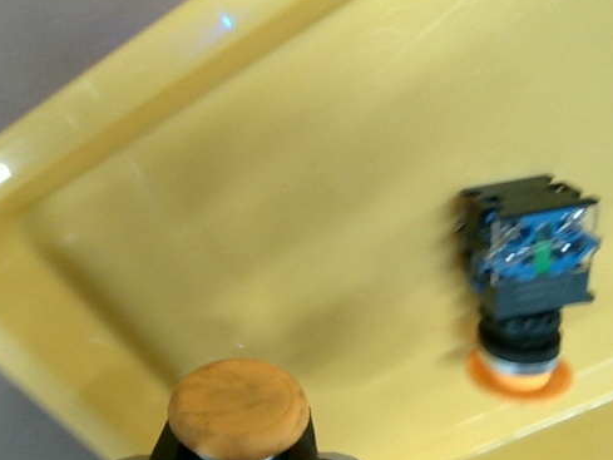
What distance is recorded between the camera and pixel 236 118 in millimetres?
162

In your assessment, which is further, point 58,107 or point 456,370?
point 456,370

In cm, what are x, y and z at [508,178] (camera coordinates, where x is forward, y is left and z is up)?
(18.3, -7.3, 1.9)

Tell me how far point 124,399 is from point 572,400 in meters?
0.207

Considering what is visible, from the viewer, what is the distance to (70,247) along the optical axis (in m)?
0.175

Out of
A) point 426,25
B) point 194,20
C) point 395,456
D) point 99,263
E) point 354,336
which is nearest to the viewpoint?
point 194,20

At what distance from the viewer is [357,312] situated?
201 mm

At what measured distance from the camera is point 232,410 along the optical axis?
5.10 inches

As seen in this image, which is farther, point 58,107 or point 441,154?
point 441,154

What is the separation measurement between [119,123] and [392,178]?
0.309ft

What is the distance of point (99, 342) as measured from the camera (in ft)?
0.615

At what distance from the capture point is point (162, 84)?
130 millimetres

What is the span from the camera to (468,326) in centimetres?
21.0

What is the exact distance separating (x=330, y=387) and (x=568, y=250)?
0.370ft

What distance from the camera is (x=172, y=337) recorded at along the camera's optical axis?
0.647 ft

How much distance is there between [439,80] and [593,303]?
0.122 metres

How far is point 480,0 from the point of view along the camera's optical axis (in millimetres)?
155

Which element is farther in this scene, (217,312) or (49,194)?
(217,312)

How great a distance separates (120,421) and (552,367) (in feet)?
0.549

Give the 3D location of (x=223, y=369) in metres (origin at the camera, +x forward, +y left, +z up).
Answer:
(0.143, 0.025, -0.042)

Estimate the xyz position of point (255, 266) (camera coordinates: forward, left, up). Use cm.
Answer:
(18.7, 2.0, -1.4)

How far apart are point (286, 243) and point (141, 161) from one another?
6.0 cm

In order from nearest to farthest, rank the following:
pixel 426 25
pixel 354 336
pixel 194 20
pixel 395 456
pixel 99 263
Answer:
pixel 194 20 < pixel 426 25 < pixel 99 263 < pixel 354 336 < pixel 395 456
